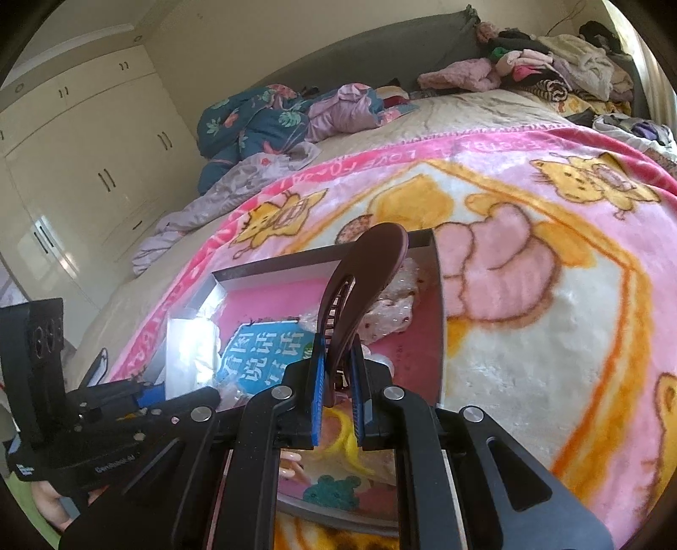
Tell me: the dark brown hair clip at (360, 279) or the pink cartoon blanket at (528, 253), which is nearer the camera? The dark brown hair clip.
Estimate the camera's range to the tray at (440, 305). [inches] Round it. Around 6in.
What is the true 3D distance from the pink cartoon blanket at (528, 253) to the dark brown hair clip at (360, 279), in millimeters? Around 196mm.
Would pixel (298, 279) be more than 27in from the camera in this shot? No.
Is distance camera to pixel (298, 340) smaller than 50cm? Yes.
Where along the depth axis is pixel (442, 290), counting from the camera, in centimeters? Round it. Around 16cm.
